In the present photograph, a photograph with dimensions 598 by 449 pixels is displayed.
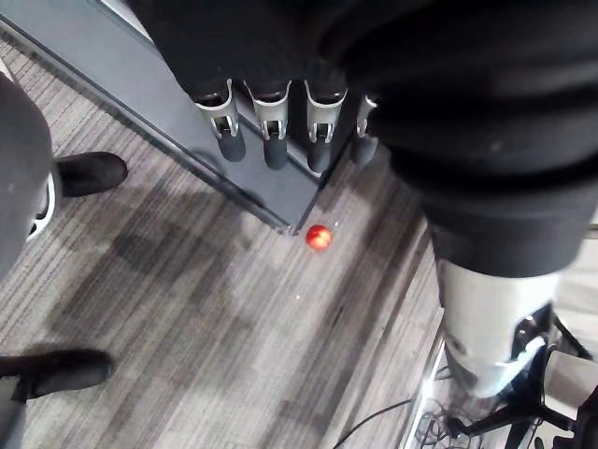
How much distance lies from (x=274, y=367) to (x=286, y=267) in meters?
0.246

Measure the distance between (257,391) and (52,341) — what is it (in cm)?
42.2

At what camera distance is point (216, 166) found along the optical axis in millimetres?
488

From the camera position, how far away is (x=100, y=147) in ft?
1.705

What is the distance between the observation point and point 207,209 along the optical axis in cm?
60.7

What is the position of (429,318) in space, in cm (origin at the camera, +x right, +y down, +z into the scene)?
(39.5, 27.8, 91.6)

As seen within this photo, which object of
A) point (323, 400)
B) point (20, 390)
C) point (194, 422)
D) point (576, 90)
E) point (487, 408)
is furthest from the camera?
point (487, 408)

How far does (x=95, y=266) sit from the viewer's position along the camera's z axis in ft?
1.734

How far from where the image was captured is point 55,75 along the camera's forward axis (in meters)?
0.483

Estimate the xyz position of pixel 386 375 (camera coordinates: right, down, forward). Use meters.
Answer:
(0.238, 0.430, 0.852)

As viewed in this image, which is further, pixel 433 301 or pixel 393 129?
pixel 433 301

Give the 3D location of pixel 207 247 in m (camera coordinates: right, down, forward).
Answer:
(-0.214, 0.032, 0.611)

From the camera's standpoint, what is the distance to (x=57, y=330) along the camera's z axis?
1.668ft

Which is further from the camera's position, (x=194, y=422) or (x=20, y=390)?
(x=194, y=422)

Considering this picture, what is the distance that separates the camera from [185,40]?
0.073 m

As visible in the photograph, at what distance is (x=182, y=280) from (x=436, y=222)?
60.4 cm

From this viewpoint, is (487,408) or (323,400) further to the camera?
(487,408)

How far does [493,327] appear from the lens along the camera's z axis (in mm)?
86

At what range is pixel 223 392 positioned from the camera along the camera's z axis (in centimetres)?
64.2

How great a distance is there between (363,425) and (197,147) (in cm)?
85.9

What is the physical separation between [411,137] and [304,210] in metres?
0.490

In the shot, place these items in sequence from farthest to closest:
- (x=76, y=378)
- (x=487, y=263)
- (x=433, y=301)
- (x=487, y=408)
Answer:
1. (x=487, y=408)
2. (x=433, y=301)
3. (x=76, y=378)
4. (x=487, y=263)

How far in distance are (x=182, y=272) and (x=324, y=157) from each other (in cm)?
51.4
